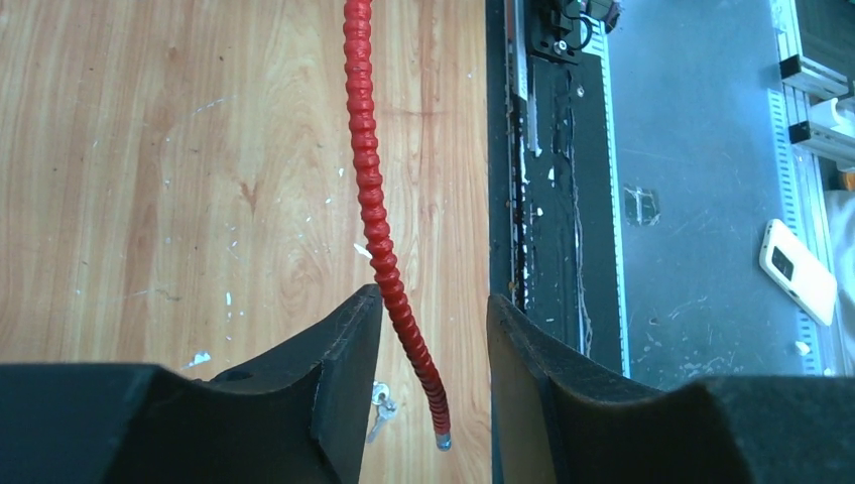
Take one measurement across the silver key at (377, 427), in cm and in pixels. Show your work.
Physical size ~ 3.4 cm
Endpoints: (370, 443), (391, 400)
Size in the image = sqrt((391 - 370)**2 + (443 - 400)**2) = 48 px
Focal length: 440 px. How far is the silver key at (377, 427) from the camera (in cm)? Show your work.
Depth = focal length * physical size / size in the image = 440 * 3.4 / 48 = 31.2 cm
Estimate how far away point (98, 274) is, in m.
0.267
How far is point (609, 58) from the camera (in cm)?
50.5
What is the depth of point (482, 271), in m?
0.390
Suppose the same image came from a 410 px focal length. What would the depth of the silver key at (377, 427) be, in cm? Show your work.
Depth = focal length * physical size / size in the image = 410 * 3.4 / 48 = 29.0 cm
